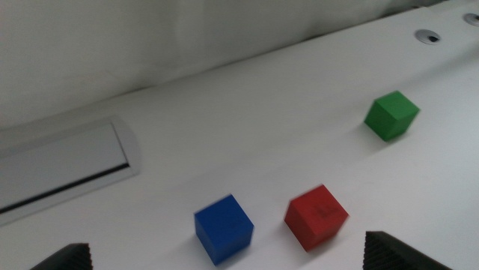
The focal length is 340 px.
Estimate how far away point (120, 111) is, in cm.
52.5
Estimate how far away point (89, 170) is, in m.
0.463
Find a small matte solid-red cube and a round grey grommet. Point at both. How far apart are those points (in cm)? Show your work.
Small matte solid-red cube: pixel (316, 214), depth: about 36.7 cm
Round grey grommet: pixel (428, 37), depth: about 66.1 cm
Gap in the image plane: about 39.5 cm
Depth gap = 66.1 - 36.7 = 29.4 cm
Distance = sqrt(gap in the image plane^2 + depth gap^2) = sqrt(39.5^2 + 29.4^2) = 49.2 cm
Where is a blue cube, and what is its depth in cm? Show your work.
Pixel: (223, 225)
Edges: (210, 205), (237, 251)
Apparent span = sqrt((237 - 210)^2 + (251 - 205)^2) = 53 px
True span: about 6.1 cm
Distance = focal length * true span / apparent span = 340 * 6.1 / 53 = 39.1 cm
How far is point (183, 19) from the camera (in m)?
0.499
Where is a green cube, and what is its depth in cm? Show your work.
Pixel: (393, 111)
Edges: (376, 132), (405, 97)
Apparent span = sqrt((405 - 376)^2 + (132 - 97)^2) = 45 px
True span: about 6.4 cm
Distance = focal length * true span / apparent span = 340 * 6.4 / 45 = 48.4 cm
